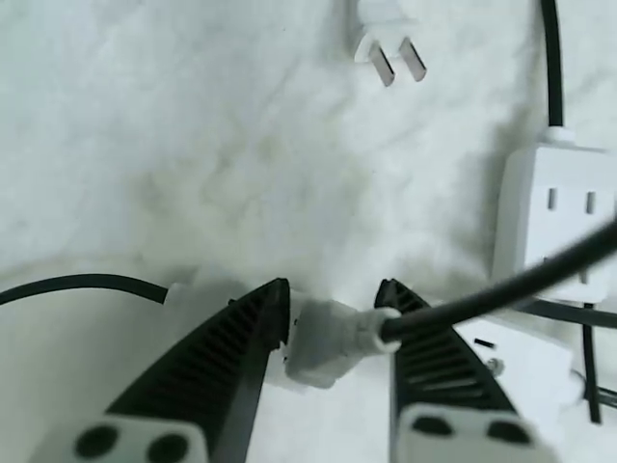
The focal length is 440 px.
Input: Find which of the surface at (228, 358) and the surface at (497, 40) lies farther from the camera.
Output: The surface at (497, 40).
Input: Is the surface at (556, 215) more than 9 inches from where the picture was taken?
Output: No.
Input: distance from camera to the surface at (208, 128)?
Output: 6.7 inches.
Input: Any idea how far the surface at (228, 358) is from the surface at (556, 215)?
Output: 4.3 inches.
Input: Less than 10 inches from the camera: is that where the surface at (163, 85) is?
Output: Yes.
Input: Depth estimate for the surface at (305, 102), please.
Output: 6.7 inches.
